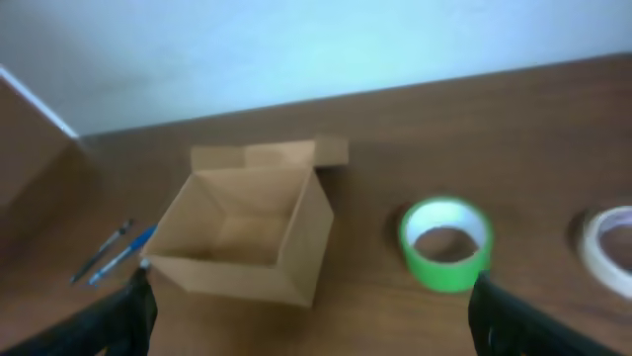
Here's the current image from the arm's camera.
Q1. Please estimate how far the spot at pixel column 605, row 221 lies from the spot at pixel column 488, row 98. Answer in cm.
A1. 26.6

Q2. Please estimate how far the spot at pixel column 477, row 233 lies from the spot at pixel column 388, row 134. Answer in cm.
A2. 23.7

Q3. Please estimate how far the spot at pixel column 488, row 340 lies from the spot at pixel column 192, row 312. Answer in cm.
A3. 42.2

